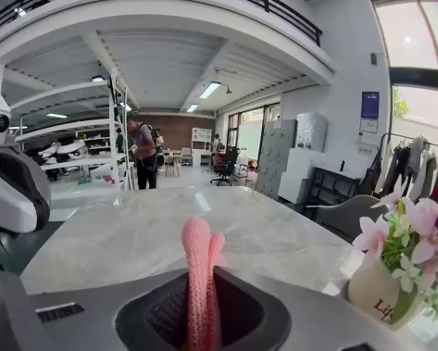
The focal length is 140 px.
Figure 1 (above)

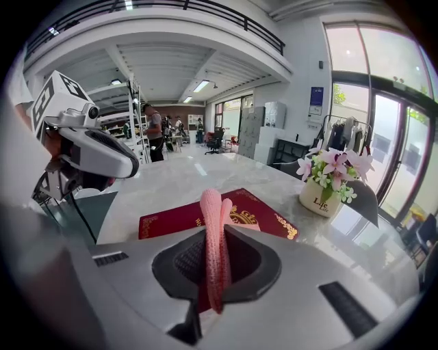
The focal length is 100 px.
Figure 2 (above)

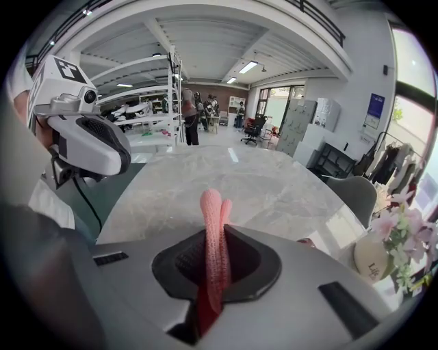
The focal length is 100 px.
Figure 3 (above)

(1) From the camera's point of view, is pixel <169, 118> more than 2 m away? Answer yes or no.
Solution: No.
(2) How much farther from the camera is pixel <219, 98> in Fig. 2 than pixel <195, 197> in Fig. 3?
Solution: 4.24 m.
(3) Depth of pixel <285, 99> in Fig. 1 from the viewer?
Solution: ~3.24 m.
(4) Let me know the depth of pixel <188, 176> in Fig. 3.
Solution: ~0.27 m.
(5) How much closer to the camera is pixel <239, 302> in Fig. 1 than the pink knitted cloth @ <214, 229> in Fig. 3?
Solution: 0.03 m.
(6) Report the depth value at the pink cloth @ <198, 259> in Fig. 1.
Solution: ~0.08 m.
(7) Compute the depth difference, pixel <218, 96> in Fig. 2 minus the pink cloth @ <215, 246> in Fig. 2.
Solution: ~4.44 m.
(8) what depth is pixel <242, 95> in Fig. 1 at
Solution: ~4.49 m.
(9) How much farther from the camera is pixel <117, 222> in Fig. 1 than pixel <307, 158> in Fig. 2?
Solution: 0.05 m.
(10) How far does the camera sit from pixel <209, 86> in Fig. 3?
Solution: ~4.43 m.
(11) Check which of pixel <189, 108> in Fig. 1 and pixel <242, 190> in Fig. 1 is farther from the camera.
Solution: Pixel <189, 108> in Fig. 1.
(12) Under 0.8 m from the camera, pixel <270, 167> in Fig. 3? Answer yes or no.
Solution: Yes.
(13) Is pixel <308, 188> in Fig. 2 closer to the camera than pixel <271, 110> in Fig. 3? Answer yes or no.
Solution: Yes.
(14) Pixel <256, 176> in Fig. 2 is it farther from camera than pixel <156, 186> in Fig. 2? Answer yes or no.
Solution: Yes.
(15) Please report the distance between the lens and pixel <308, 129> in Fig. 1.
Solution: ~2.36 m.
